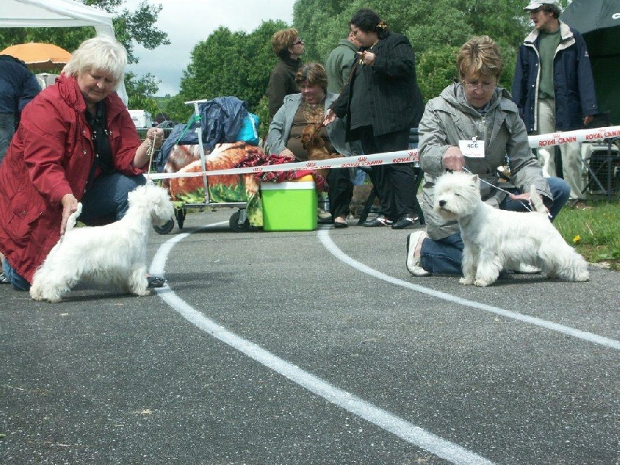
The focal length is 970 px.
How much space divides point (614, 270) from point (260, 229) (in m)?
5.55

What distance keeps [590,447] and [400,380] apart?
1091mm

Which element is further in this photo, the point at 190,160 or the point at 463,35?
the point at 463,35

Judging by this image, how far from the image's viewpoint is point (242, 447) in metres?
3.39

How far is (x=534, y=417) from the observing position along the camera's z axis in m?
3.64

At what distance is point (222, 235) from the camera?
1141 centimetres

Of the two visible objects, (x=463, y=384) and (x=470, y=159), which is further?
(x=470, y=159)

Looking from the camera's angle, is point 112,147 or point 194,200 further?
point 194,200

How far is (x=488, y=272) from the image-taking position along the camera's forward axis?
22.3 ft

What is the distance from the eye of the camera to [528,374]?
4250mm

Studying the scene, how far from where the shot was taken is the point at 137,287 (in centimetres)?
675

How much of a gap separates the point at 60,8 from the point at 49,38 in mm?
24394

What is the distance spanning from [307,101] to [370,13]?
1.60 m

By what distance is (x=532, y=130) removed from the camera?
11430mm

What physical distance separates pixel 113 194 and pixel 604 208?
6.25m

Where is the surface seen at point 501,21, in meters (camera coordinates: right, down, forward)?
(10.86, -12.00, 54.94)

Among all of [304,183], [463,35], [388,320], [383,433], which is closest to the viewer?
[383,433]

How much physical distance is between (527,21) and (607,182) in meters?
45.8

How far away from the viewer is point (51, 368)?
4.62m

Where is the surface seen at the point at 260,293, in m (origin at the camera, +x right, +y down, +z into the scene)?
(-0.34, 0.42, 6.74)

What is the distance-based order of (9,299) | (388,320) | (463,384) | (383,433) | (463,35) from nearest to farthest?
(383,433)
(463,384)
(388,320)
(9,299)
(463,35)

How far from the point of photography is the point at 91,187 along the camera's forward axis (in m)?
7.43

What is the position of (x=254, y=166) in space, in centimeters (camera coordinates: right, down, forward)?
(-67, -80, 1173)
